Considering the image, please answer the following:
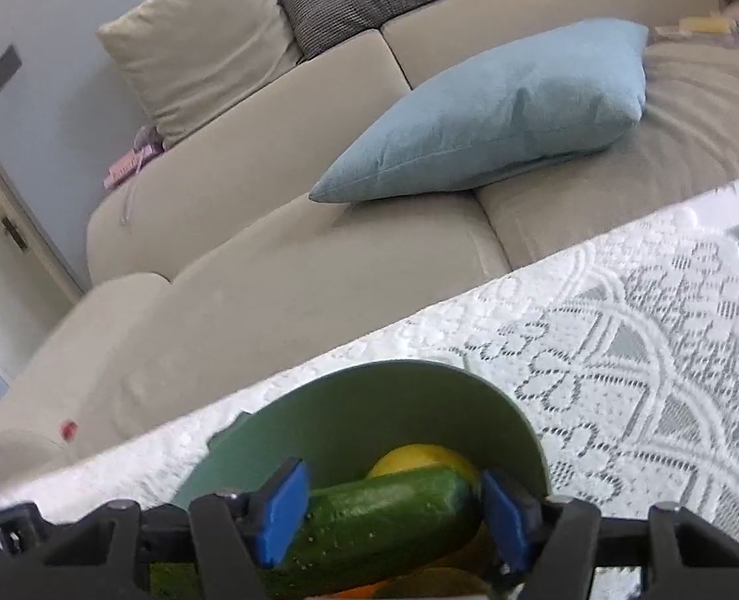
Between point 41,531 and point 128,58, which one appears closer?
point 41,531

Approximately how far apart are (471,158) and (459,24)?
24.34 inches

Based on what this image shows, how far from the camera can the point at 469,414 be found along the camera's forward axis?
7.98 inches

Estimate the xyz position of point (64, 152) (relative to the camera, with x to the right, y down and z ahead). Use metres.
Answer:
(-0.959, -0.490, 1.312)

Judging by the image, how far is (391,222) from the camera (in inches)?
24.68

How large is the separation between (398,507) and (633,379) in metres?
0.19

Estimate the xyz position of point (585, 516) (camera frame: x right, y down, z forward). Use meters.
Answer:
(0.041, 0.040, 0.081)

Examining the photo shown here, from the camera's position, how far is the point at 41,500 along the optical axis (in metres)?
0.54

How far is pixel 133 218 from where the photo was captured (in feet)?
3.94

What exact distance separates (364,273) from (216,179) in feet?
2.44

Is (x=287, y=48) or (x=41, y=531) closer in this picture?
(x=41, y=531)

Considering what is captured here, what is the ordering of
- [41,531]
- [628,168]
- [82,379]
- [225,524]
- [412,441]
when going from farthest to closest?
1. [82,379]
2. [628,168]
3. [412,441]
4. [41,531]
5. [225,524]

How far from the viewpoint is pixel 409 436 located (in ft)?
0.79

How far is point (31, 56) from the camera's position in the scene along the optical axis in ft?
3.79

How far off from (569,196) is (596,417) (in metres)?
0.31

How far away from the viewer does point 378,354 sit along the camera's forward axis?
405 millimetres

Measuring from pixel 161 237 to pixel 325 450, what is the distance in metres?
1.10

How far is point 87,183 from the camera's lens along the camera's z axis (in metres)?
1.36

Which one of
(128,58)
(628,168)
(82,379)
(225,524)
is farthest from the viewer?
(128,58)

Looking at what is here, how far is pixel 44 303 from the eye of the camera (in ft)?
8.24

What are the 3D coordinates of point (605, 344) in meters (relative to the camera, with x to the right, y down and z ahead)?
(0.146, 0.025, 0.284)

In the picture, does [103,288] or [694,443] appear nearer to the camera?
[694,443]

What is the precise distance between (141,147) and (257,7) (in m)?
0.49
